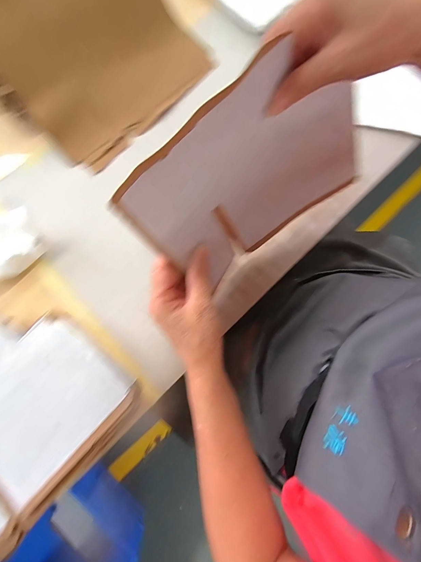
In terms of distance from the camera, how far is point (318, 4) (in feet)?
0.636

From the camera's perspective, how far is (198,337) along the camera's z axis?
27.0 centimetres

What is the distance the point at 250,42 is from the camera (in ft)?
1.309

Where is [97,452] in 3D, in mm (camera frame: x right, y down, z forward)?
(-130, 197, 313)

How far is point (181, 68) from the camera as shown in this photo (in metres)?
0.400

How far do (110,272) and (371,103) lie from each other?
40.9 cm

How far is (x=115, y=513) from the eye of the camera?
2.750 ft

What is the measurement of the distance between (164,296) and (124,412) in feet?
0.503

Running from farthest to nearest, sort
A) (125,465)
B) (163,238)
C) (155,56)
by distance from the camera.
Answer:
(125,465) > (155,56) > (163,238)

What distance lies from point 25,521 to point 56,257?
29.7 centimetres

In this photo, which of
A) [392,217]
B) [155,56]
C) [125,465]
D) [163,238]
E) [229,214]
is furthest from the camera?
[392,217]

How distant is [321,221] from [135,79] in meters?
0.335

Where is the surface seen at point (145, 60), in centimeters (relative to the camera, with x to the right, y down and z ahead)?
(-9.4, -32.2, 39.7)

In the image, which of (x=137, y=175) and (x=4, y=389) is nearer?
(x=137, y=175)

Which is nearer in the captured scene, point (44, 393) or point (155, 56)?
point (44, 393)

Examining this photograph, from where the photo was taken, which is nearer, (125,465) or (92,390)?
(92,390)

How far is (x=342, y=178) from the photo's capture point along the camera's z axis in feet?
1.084

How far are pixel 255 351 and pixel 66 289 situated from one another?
0.276 meters

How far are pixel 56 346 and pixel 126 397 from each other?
0.331ft

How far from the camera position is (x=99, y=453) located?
0.315 m

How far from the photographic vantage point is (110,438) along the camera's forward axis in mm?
316

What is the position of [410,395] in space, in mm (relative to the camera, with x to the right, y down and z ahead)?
(123, 71, 165)

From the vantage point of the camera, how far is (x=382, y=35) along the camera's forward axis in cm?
19.4
